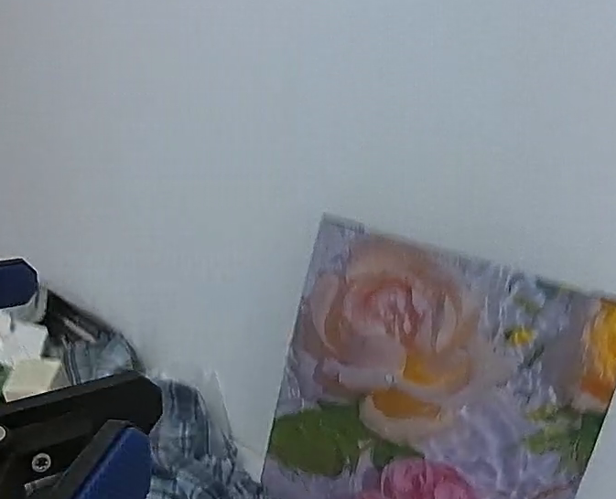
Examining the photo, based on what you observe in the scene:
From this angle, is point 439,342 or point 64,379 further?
point 64,379

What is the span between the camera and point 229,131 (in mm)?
581

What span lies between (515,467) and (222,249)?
1.198 ft

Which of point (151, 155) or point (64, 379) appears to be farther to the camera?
point (151, 155)

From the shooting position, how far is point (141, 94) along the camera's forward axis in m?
0.643

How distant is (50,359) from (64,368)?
0.230 ft

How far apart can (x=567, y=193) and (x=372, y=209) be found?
0.572ft

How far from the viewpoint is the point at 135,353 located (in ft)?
2.245

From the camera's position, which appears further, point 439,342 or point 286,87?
point 286,87

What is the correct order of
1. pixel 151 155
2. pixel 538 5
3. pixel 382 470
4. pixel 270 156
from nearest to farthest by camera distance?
pixel 538 5 < pixel 382 470 < pixel 270 156 < pixel 151 155

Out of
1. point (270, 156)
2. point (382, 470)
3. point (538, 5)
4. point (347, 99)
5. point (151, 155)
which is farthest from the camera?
point (151, 155)

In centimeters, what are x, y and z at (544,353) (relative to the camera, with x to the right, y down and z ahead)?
(18.3, 8.2, 40.7)

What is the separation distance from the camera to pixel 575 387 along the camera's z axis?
0.391 m

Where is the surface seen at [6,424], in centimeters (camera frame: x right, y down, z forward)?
(-5.9, 3.3, 9.4)

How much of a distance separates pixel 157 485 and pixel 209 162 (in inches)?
13.47

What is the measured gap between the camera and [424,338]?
1.514 feet

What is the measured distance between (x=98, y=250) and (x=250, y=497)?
37.6 centimetres

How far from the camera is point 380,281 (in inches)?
19.24

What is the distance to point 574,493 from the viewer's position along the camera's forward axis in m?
0.382

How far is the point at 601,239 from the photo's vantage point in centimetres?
40.7

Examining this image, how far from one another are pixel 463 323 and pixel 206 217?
0.994ft

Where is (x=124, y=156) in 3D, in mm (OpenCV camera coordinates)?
(-230, -114, 666)

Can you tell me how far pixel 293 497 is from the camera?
521mm
